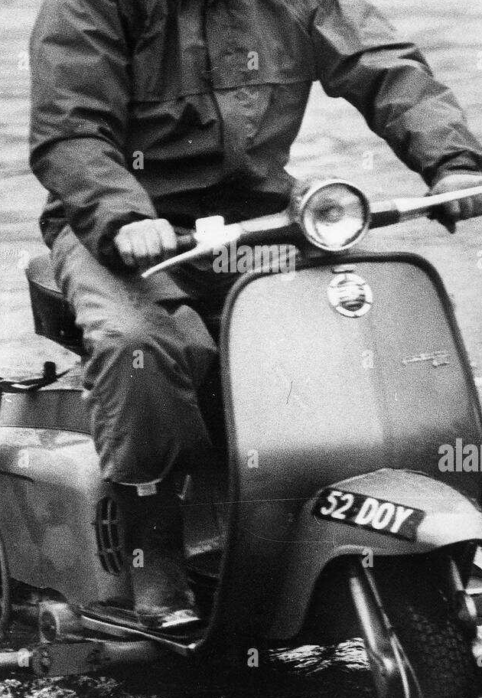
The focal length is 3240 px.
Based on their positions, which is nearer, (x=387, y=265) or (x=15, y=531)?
(x=387, y=265)

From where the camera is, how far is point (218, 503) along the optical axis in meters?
6.47

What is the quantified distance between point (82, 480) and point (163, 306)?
63cm

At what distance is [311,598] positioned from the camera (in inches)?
227

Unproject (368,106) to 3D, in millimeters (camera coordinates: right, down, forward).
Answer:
(268, -510, 6800)

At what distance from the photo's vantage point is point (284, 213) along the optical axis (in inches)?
232

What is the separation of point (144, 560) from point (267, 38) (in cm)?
112

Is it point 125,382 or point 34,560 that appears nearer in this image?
point 125,382

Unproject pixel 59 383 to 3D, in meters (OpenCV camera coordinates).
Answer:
(-0.43, 0.08, 7.76)

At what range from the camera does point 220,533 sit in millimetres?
6511

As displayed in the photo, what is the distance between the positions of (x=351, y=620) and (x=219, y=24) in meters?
1.40

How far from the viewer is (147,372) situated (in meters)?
6.05

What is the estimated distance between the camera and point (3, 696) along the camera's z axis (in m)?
6.88

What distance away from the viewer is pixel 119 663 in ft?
19.9

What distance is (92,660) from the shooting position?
608 cm

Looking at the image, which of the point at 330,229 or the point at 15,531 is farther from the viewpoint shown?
the point at 15,531

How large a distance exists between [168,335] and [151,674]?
94cm

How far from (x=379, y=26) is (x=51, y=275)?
2.87 ft

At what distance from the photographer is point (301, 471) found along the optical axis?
230 inches

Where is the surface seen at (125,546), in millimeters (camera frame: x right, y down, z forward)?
(-230, 390, 6426)

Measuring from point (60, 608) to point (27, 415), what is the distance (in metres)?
1.12
